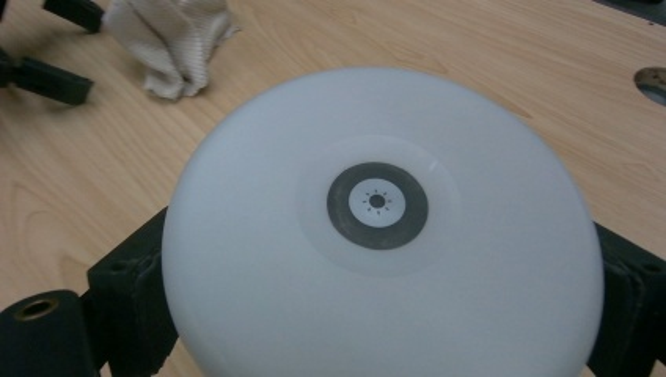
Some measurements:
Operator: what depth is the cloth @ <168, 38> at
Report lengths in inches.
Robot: 9.6 in
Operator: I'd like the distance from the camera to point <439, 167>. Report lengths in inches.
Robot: 2.8 in
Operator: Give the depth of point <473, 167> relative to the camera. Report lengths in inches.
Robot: 2.8 in
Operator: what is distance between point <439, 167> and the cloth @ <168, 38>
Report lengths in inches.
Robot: 9.7 in
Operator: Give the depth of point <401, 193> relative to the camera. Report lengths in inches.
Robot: 2.7 in
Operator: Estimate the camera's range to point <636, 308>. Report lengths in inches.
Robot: 2.5 in
